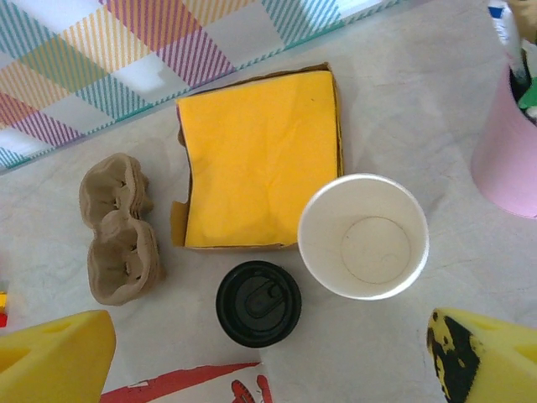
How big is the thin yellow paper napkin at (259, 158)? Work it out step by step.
Real span ~ 19.9 cm
Opposite edges: (256, 82), (264, 244)
Apparent span = sqrt((264 - 256)**2 + (244 - 82)**2) = 162 px
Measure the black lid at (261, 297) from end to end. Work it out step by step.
Real span ~ 9.0 cm
Opposite edges: (239, 343), (277, 266)
Apparent span = sqrt((277 - 239)**2 + (343 - 266)**2) = 86 px
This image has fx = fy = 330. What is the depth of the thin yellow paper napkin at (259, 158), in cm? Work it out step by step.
Depth = focal length * real span / apparent span = 330 * 19.9 / 162 = 40.5 cm
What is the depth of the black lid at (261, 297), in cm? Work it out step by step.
Depth = focal length * real span / apparent span = 330 * 9.0 / 86 = 34.5 cm
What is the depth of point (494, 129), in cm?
23.9
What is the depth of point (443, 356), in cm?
8.6
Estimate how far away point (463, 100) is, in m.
0.358
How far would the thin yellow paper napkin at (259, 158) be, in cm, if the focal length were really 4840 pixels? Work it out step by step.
Depth = focal length * real span / apparent span = 4840 * 19.9 / 162 = 594.5 cm
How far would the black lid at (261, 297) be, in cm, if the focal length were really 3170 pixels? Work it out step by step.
Depth = focal length * real span / apparent span = 3170 * 9.0 / 86 = 331.7 cm
